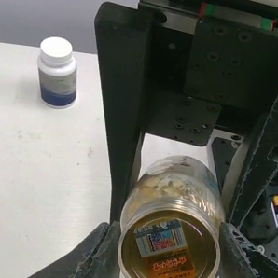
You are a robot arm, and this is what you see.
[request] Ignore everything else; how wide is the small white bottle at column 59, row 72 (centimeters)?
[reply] Somewhere near 4.7 cm.
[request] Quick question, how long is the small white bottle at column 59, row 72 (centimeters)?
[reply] 9.3 cm end to end.
